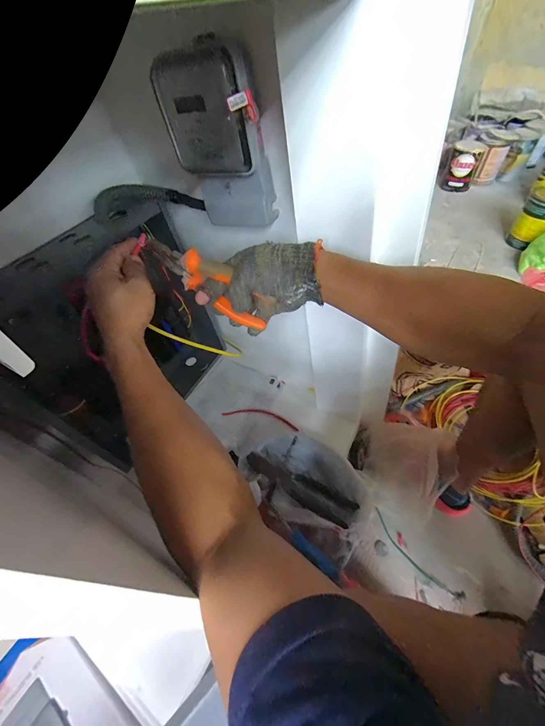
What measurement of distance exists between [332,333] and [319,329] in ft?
0.083

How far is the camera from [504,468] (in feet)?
2.207

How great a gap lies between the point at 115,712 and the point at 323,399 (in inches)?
23.06

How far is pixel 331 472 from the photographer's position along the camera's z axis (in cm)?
61.0

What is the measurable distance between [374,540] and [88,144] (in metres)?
0.936

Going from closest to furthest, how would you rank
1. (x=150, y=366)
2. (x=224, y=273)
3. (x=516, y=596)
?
(x=150, y=366) → (x=224, y=273) → (x=516, y=596)

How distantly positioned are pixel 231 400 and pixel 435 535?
58.5cm

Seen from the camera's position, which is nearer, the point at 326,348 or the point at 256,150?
the point at 256,150

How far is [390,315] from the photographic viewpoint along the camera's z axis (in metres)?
0.303

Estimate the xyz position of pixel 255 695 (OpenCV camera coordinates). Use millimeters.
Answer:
(-9, 170, 148)

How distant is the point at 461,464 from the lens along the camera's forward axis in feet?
2.391

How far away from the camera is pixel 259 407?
2.547 feet

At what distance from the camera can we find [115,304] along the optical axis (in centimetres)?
30.4

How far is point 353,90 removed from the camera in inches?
11.10

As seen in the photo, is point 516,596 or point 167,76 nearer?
point 167,76

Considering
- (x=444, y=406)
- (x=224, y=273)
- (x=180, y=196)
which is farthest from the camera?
(x=444, y=406)

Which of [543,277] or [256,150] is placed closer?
[256,150]

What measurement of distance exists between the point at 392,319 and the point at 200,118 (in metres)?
0.337

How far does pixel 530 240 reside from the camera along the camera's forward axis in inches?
49.32

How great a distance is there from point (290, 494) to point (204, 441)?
367mm

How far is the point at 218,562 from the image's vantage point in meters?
0.213

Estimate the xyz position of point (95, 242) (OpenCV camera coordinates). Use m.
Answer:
(-0.261, -0.177, 0.426)

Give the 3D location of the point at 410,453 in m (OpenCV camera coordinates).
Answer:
(0.305, 0.201, 0.642)
